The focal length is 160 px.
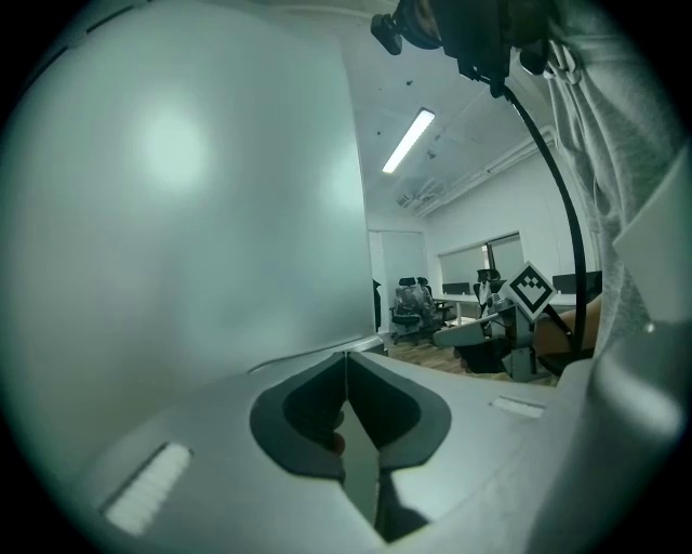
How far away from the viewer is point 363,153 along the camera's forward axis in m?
2.693

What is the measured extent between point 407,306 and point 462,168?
3017 millimetres

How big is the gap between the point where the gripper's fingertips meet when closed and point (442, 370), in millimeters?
2111

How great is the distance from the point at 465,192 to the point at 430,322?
2.690 meters

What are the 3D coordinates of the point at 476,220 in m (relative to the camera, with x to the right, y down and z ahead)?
(2.575, -1.035, 2.593)

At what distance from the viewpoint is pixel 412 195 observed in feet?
11.123

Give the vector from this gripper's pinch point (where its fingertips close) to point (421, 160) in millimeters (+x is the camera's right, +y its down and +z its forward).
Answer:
(1454, -2206, 2471)

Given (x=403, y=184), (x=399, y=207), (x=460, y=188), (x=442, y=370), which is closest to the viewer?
(x=442, y=370)

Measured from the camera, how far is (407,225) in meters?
3.678

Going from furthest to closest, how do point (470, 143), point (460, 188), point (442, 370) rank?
point (460, 188)
point (470, 143)
point (442, 370)

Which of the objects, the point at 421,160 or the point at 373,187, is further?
the point at 373,187

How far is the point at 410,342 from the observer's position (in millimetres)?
2558

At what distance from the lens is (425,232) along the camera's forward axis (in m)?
3.729

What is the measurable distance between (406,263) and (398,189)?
171.4cm

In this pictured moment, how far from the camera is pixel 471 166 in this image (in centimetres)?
239.2

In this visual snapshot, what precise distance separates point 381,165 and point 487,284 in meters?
2.858

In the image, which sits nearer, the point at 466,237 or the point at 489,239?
the point at 489,239

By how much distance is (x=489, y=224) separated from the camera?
2.340 meters

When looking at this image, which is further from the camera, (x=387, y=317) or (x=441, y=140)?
(x=387, y=317)

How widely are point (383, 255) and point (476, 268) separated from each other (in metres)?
1.908

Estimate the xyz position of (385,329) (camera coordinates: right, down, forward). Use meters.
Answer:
(0.859, 1.197, 3.271)

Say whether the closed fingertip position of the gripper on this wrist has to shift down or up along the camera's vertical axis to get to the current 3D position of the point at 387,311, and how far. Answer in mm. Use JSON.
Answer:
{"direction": "down", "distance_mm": 757}

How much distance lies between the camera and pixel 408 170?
112.57 inches

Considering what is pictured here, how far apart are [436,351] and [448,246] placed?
7.743 ft

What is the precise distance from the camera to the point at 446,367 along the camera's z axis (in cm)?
158.5

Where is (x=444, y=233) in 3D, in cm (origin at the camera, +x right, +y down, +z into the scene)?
(231.0, -91.9, 334.9)
